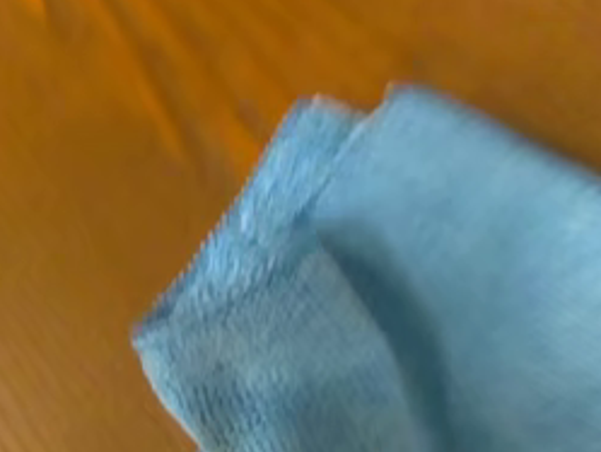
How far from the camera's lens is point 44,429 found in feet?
0.65

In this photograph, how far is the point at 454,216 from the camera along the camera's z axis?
17.9cm

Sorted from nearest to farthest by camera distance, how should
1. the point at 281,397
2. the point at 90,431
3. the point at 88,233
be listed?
the point at 281,397 → the point at 90,431 → the point at 88,233

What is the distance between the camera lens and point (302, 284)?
17.7 centimetres

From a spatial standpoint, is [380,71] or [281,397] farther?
[380,71]

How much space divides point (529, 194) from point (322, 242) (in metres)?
0.05

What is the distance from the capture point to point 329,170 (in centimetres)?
18.7

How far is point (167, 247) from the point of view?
0.22 metres

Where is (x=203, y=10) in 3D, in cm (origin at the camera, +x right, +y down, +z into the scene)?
(-3.1, -6.8, 24.6)

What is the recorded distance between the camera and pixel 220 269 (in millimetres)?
182

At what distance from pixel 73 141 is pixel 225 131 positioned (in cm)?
4.6

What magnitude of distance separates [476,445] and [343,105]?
0.10m

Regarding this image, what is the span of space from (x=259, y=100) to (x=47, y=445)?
114 mm

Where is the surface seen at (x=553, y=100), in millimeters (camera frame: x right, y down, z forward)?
(71, -36, 232)

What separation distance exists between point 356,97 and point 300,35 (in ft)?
0.09

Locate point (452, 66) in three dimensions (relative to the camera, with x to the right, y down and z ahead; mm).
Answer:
(44, -47, 237)

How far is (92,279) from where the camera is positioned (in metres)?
0.21

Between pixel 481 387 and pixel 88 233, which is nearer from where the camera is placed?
pixel 481 387

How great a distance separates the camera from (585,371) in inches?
6.78

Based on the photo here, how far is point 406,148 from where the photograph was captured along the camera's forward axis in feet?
0.60

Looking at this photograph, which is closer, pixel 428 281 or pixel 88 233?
pixel 428 281

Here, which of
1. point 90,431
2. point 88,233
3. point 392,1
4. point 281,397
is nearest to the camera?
point 281,397

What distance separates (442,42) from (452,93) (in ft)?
0.06
